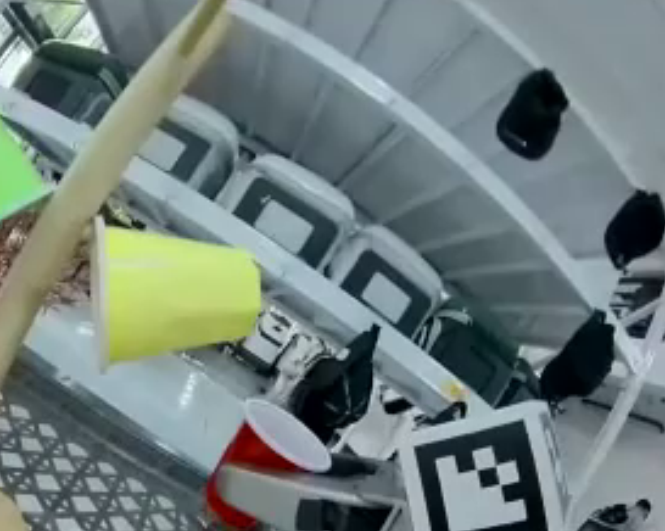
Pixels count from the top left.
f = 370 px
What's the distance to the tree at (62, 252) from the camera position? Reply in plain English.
5.1 inches, roughly.
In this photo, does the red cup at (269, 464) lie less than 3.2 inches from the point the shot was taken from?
No
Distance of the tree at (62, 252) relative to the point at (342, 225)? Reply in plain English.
My estimate is 31.0 inches.
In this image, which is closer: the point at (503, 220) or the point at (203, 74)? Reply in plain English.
Looks like the point at (503, 220).
